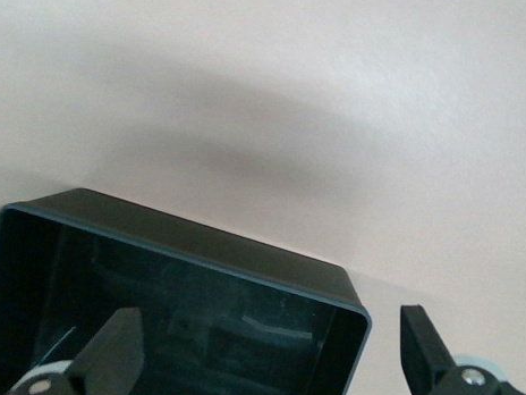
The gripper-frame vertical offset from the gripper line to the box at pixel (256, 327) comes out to 0.152 meters down.
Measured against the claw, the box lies left.
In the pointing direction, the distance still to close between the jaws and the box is 0.273 meters.
